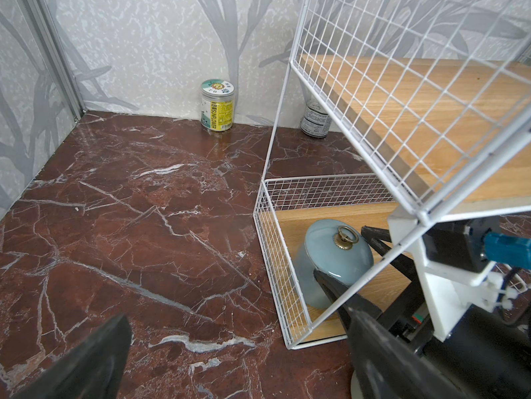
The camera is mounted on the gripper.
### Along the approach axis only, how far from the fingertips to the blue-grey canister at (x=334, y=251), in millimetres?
138

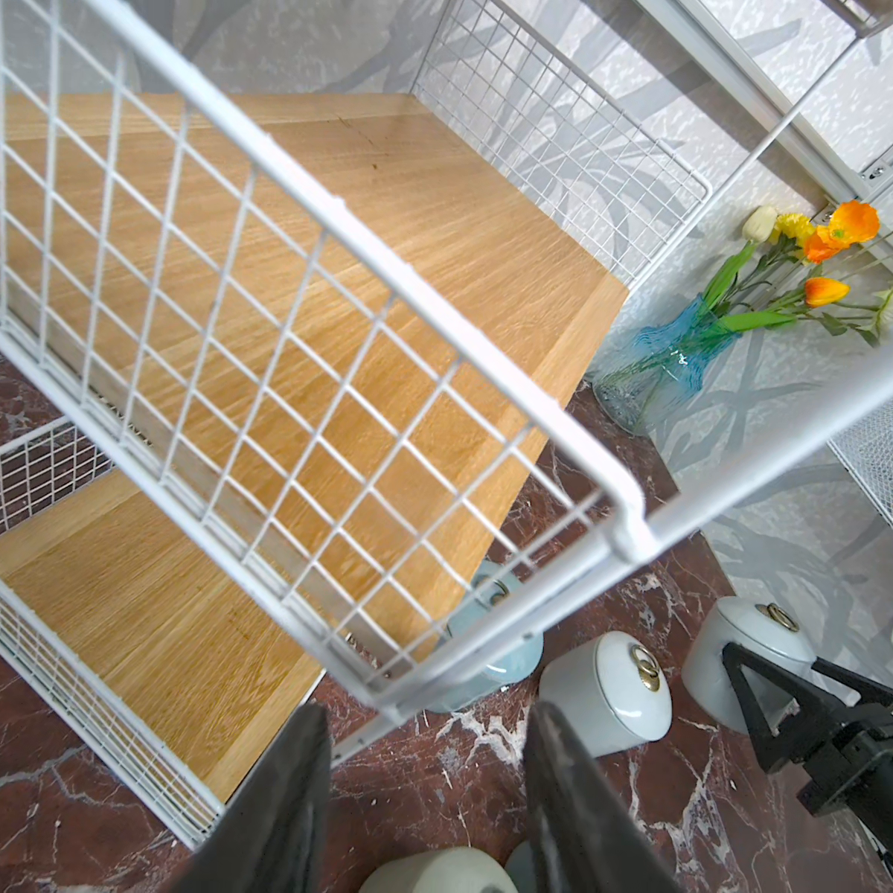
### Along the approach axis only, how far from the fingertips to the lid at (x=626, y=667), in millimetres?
201

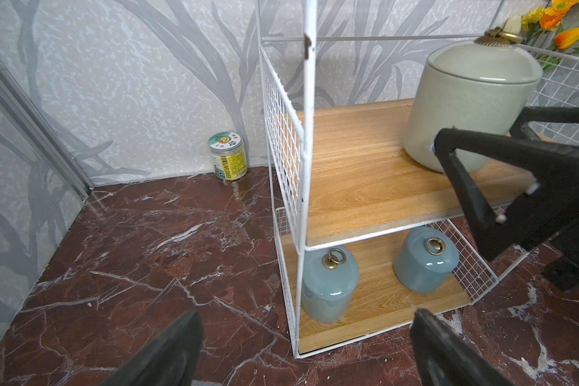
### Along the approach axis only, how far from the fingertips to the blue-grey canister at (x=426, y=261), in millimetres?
183

